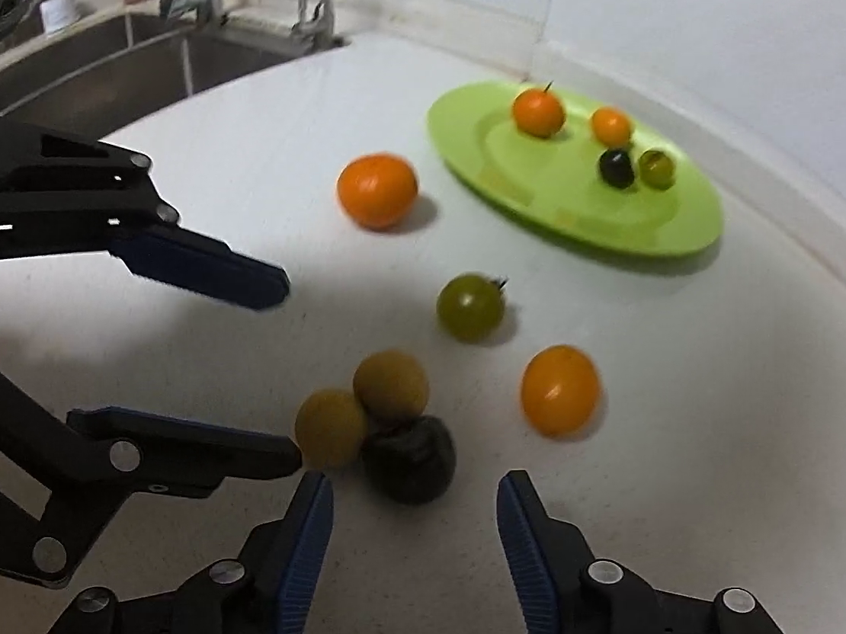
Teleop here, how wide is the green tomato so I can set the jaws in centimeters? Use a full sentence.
A grasp on the green tomato requires a jaw opening of about 2.8 cm.
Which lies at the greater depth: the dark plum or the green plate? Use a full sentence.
From the camera's viewpoint, the farther of the dark plum and the green plate is the green plate.
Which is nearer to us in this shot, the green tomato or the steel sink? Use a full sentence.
In this photo, of the green tomato and the steel sink, the one closer to the camera is the green tomato.
